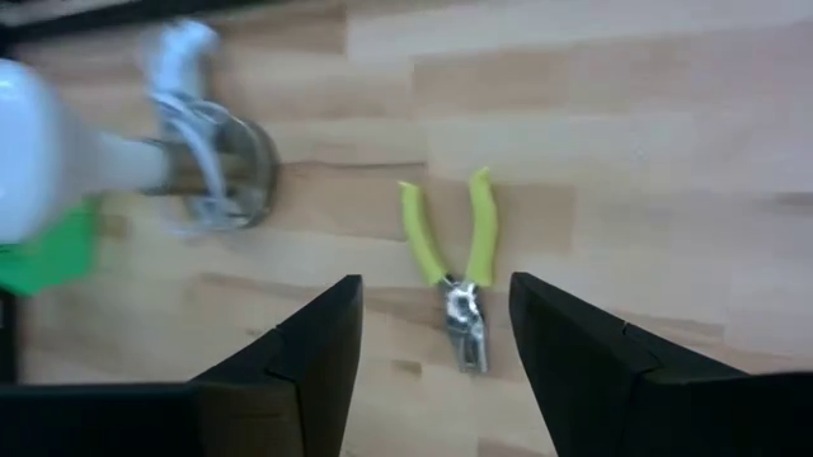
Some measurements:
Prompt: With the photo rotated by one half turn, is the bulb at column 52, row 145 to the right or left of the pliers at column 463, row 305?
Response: right

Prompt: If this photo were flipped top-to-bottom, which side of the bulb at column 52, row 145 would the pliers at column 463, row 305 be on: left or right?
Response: right

